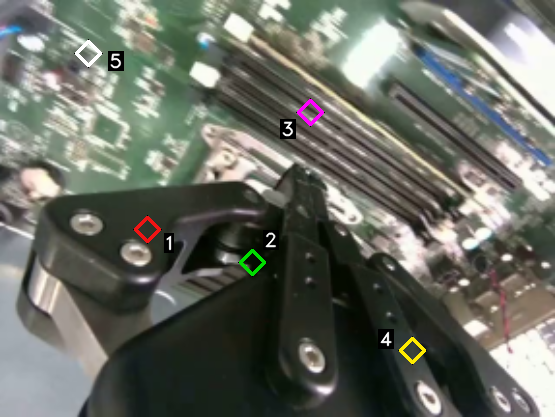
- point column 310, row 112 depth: 16 centimeters
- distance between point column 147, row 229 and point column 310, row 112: 11 centimeters
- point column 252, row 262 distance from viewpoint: 11 centimeters
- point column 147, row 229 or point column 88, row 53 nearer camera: Point column 147, row 229
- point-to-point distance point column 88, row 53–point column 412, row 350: 17 centimeters
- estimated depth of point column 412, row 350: 8 centimeters
